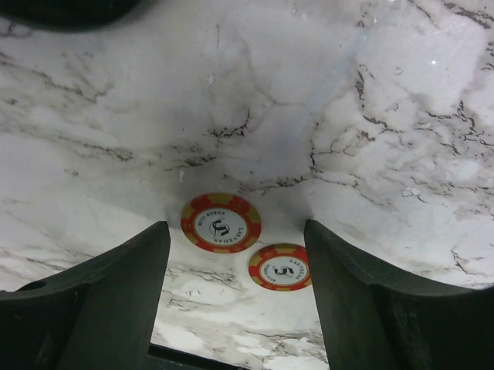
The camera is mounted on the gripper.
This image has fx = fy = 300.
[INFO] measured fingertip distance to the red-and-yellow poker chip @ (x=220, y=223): 9 mm
